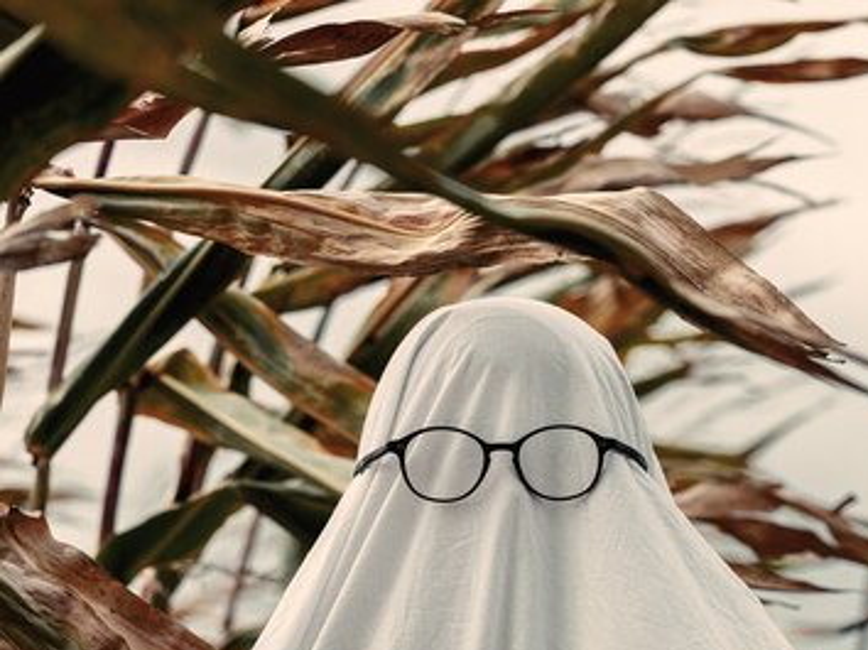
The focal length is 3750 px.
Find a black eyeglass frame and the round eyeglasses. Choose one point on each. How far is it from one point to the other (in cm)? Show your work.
Black eyeglass frame: at (503, 450), depth ≈ 189.2 cm
Round eyeglasses: at (530, 457), depth ≈ 190.1 cm
Gap across the image ≈ 1.4 cm
Depth gap = 190.1 - 189.2 = 0.9 cm
Straight-line distance = √(gap across the image² + depth gap²) = √(1.4² + 0.9²) = 1.7 cm
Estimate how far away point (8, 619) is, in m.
1.494
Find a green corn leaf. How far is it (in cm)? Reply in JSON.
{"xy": [234, 423], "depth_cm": 213.7}
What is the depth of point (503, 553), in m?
1.861
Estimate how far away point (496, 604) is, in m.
1.837
